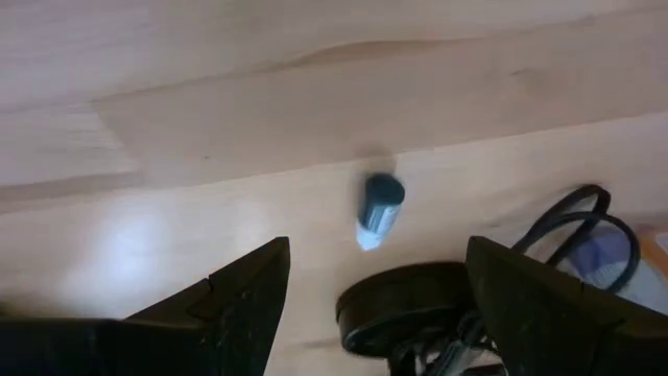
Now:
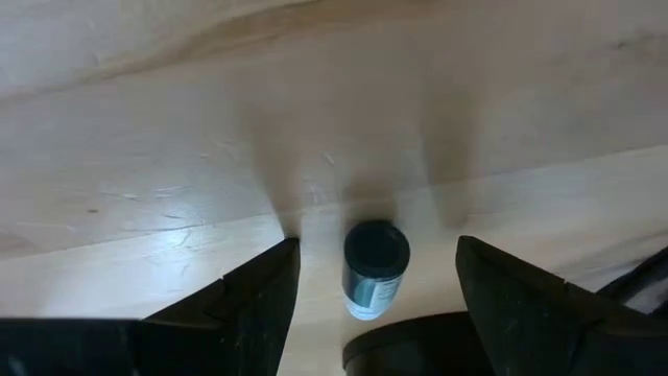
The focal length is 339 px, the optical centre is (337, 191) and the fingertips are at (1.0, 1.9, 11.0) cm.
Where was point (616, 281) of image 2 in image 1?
[530, 228]
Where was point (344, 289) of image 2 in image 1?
[355, 219]
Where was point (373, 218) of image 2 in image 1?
[377, 172]
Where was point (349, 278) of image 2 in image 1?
[364, 209]
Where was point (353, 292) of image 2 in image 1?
[363, 218]
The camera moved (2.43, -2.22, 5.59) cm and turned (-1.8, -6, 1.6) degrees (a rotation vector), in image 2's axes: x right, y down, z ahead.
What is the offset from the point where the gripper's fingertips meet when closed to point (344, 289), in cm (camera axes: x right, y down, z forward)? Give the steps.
In image 1: (355, 219)
Lens distortion: small
Corrected for the turn = (355, 219) rotated by (1.8, 6, -1.6) degrees = (391, 208)
Disparity in y = 208 - 289 = -81 px
Pixels from centre = 208 - 191 = 17 px
Depth = (focal length * move down - pixels from centre * move ahead) / disparity = (339 * (-2.22) - 17 * 5.59) / (-81) = (-752.58 - 95.03) / (-81) = -847.61 / (-81) = 10.5 cm
Right of the camera = (x - centre x) * depth / focal length = (344 - 337) * 10.5 / 339 = 0.2 cm
Down from the camera = (y - centre y) * depth / focal length = (289 - 191) * 10.5 / 339 = 3.0 cm
Offset = (right, down, depth) - fingertips = (0.2, 3.0, 10.5) - (1.0, 1.9, 11.0) = (-0.8, 1.1, -0.5) cm
Would the fingertips close on that exact spot? yes
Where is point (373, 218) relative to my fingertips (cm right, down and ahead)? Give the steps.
In image 1: (377, 172)
Lens distortion: small
Corrected for the turn = (377, 172) rotated by (1.8, 6, -1.6) degrees = (413, 159)
Disparity in y = 159 - 218 = -59 px
Pixels from centre = 159 - 191 = -32 px
Depth = (focal length * move down - pixels from centre * move ahead) / disparity = (339 * (-2.22) - (-32) * 5.59) / (-59) = (-752.58 - (-178.88)) / (-59) = -573.7 / (-59) = 9.7 cm
Right of the camera = (x - centre x) * depth / focal length = (373 - 337) * 9.7 / 339 = 1.0 cm
Down from the camera = (y - centre y) * depth / focal length = (218 - 191) * 9.7 / 339 = 0.8 cm
Offset = (right, down, depth) - fingertips = (1.0, 0.8, 9.7) - (1.0, 1.9, 11.0) = (0.0, -1.1, -1.3) cm
Would the fingertips close on that exact spot? maybe
